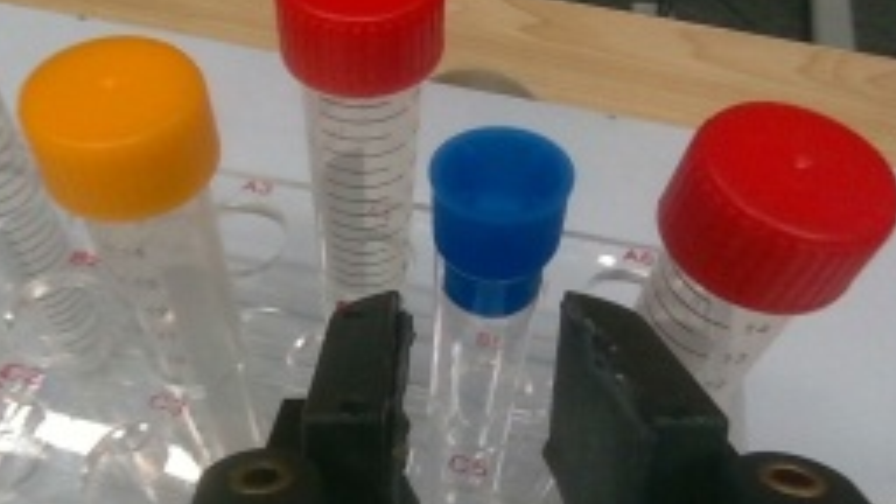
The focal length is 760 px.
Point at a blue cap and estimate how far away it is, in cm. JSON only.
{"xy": [502, 169], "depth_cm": 7.3}
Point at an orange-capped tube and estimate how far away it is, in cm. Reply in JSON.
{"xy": [113, 99], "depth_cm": 8.3}
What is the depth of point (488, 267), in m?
0.076
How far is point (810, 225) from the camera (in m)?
0.072
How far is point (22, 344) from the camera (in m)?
0.126
